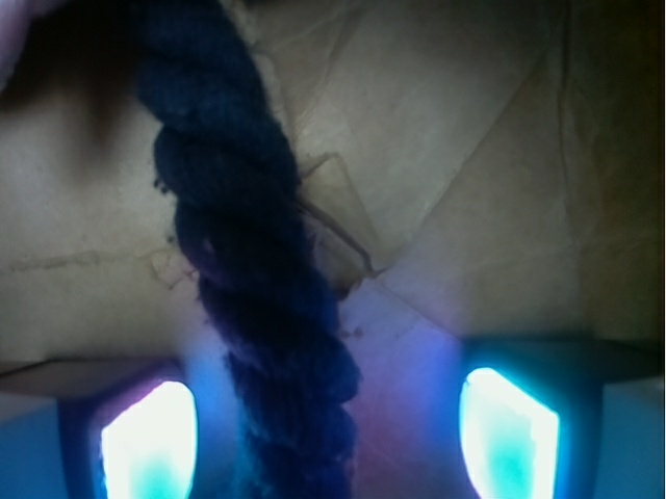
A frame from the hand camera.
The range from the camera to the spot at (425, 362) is 8.0 cm.
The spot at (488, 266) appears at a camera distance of 7.7 cm.
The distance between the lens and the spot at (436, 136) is 7.5 cm.
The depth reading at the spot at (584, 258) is 7.4 cm.
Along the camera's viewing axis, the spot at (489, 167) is 7.5 cm out.
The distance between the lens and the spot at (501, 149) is 7.4 cm.
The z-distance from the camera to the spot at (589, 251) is 7.3 cm.
